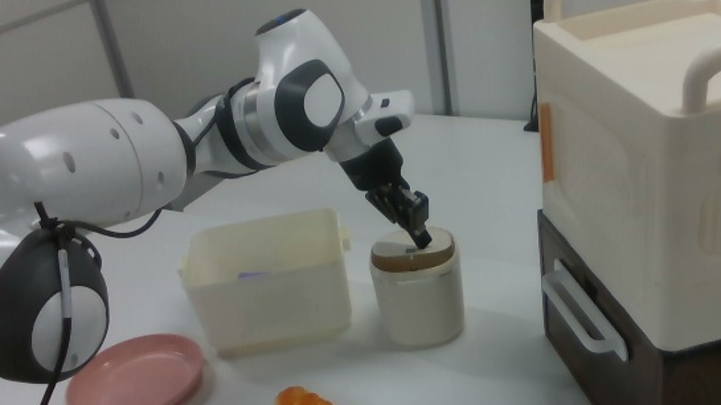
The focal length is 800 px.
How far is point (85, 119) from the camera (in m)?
0.667
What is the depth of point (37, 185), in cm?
62.2
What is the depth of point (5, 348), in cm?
57.3
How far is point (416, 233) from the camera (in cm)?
111.1
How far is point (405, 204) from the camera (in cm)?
106.4
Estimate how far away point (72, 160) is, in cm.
64.1
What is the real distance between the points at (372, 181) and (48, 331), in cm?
51.9
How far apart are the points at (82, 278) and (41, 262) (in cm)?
3.1
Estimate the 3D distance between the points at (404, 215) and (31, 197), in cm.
53.8
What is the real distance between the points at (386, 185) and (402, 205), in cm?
3.7
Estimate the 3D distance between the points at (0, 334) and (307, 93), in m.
0.432
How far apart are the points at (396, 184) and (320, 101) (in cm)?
17.8
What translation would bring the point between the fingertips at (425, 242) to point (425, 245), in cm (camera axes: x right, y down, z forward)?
0.0, 0.5, -1.4
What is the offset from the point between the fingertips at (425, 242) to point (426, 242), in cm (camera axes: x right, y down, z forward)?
0.2, 0.1, -1.6
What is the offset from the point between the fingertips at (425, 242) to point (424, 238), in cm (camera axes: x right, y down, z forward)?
-0.2, -0.4, -2.1
